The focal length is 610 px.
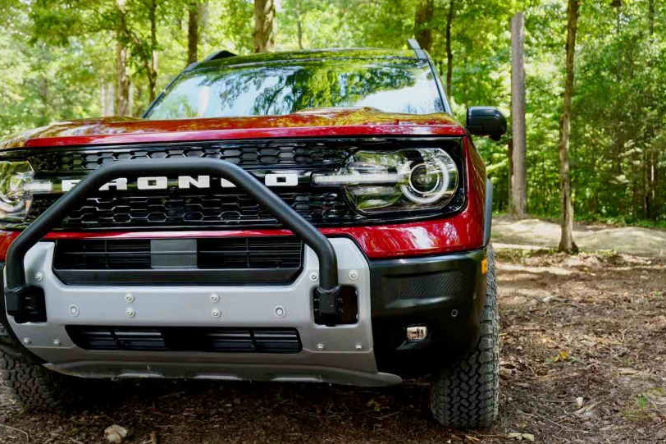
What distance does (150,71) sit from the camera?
10.9m

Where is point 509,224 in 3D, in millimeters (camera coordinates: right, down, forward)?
(4108, 57, 14109)

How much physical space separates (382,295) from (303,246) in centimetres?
32

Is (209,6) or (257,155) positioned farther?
(209,6)

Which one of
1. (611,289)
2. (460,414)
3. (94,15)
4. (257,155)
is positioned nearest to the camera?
(257,155)

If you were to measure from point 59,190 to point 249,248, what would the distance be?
0.76m

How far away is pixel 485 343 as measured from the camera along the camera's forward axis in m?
2.55

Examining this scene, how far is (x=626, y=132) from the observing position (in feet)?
55.7

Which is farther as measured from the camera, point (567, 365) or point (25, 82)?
point (25, 82)

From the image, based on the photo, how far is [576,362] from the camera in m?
3.76

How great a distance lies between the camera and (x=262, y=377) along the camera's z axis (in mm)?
2418

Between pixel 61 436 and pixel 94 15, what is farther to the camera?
pixel 94 15

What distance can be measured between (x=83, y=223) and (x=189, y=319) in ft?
1.84

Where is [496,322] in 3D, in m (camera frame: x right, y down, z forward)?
(0.72, 0.44, 2.67)

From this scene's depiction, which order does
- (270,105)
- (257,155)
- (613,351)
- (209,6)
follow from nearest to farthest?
(257,155) < (270,105) < (613,351) < (209,6)

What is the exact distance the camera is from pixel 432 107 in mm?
3105

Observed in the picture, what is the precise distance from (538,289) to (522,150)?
1189 cm

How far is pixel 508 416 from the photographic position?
296cm

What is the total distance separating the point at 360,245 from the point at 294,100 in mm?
1463

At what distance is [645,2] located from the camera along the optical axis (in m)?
20.7

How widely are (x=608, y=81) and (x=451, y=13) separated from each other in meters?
9.17

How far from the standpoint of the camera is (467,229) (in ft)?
7.15

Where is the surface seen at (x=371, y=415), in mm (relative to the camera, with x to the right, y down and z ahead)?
(191, 948, 2976)
